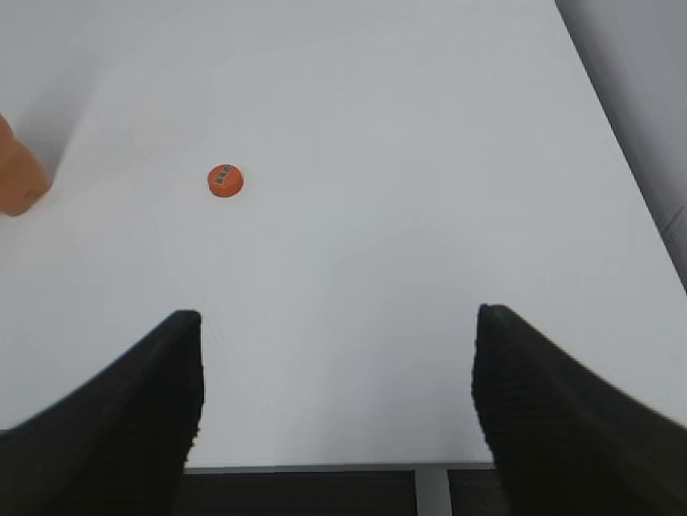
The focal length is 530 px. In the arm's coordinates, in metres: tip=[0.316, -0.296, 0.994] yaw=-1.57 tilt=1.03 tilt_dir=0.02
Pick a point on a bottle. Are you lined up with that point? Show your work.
Bottle: pixel (25, 182)
Spot straight below the gripper: (345, 509)
Error right in the image ≈ -0.263 m
Error up in the image ≈ 0.249 m
Image right, in the arm's axes = (cos(yaw), sin(yaw)) = (cos(-1.57), sin(-1.57)) = (0.001, -1.000)
Image up, in the arm's axes = (-sin(yaw), cos(yaw)) = (1.000, 0.001)
Move = error right × image right + error up × image up = -0.263 × (0.001, -1.000) + 0.249 × (1.000, 0.001) = (0.249, 0.263) m
New position = tip + move = (0.316, -0.296) + (0.249, 0.263) = (0.565, -0.033) m
Distance to move = √(0.249² + 0.263²) = 0.362 m
Lined up (within 0.02 m)? 0.362 ≥ 0.02, so no
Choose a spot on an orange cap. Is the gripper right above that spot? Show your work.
Orange cap: pixel (225, 177)
Spot straight below the gripper: (345, 509)
Error right in the image ≈ -0.099 m
Error up in the image ≈ 0.258 m
Image right, in the arm's axes = (cos(yaw), sin(yaw)) = (cos(-1.57), sin(-1.57)) = (0.001, -1.000)
Image up, in the arm's axes = (-sin(yaw), cos(yaw)) = (1.000, 0.001)
Move = error right × image right + error up × image up = -0.099 × (0.001, -1.000) + 0.258 × (1.000, 0.001) = (0.258, 0.099) m
New position = tip + move = (0.316, -0.296) + (0.258, 0.099) = (0.574, -0.197) m
Distance to move = √(0.258² + 0.099²) = 0.276 m
Lined up (within 0.02 m)? 0.276 ≥ 0.02, so no
